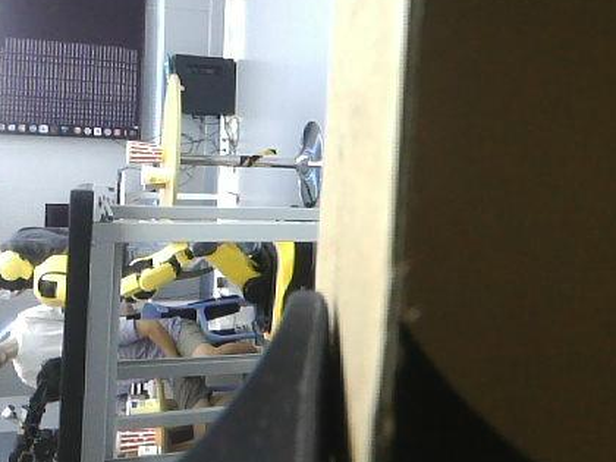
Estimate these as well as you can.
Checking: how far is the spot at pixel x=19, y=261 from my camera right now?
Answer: From the look of it, the spot at pixel x=19, y=261 is 3.40 m from the camera.
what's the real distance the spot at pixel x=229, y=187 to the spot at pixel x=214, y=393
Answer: The spot at pixel x=229, y=187 and the spot at pixel x=214, y=393 sit about 2.32 m from each other.
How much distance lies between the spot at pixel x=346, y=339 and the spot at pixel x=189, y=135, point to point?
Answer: The segment joining the spot at pixel x=346, y=339 and the spot at pixel x=189, y=135 has a length of 5.76 m.
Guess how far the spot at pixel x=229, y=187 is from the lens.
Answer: The distance from the camera to the spot at pixel x=229, y=187 is 5.71 m.
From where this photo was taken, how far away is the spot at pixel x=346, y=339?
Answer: Relative to the camera, the spot at pixel x=346, y=339 sits at a depth of 0.11 m.
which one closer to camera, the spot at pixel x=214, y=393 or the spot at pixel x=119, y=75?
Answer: In the comparison between the spot at pixel x=214, y=393 and the spot at pixel x=119, y=75, the closer to the camera is the spot at pixel x=214, y=393.
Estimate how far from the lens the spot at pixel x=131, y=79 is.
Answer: The depth of the spot at pixel x=131, y=79 is 5.70 m.
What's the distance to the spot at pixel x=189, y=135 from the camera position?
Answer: The z-distance from the camera to the spot at pixel x=189, y=135 is 5.74 m.
